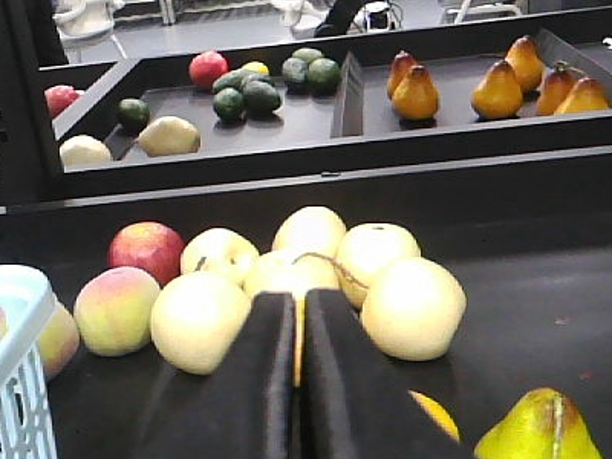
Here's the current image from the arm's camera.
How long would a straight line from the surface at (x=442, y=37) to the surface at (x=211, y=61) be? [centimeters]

48.3 centimetres.

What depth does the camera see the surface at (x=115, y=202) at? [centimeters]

84.2 centimetres.

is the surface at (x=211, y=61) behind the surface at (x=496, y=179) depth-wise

Yes.

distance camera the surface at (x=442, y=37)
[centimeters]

155.5 centimetres.

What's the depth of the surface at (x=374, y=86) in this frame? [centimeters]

142.6 centimetres.

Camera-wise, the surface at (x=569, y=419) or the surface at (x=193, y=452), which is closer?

The surface at (x=193, y=452).

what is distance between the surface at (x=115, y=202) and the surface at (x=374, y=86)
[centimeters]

71.8 centimetres.

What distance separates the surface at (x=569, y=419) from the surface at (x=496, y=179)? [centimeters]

43.2 centimetres.

